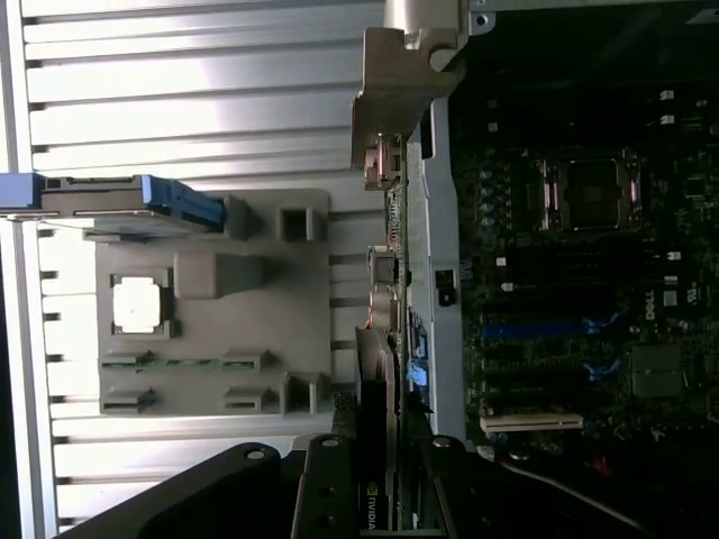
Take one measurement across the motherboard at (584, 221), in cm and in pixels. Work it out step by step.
Real size ≈ 30.4 cm
Opposite edges: (584, 90), (584, 436)
Apparent size = 436 − 90 = 346 px
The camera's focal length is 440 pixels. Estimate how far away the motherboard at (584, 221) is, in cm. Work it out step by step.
Depth = focal length × real size / apparent size = 440 × 30.4 / 346 = 38.7 cm
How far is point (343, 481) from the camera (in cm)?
8.8
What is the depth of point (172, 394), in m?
0.413
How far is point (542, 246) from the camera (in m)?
0.387
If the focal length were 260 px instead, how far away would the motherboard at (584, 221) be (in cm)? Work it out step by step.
Depth = focal length × real size / apparent size = 260 × 30.4 / 346 = 22.8 cm
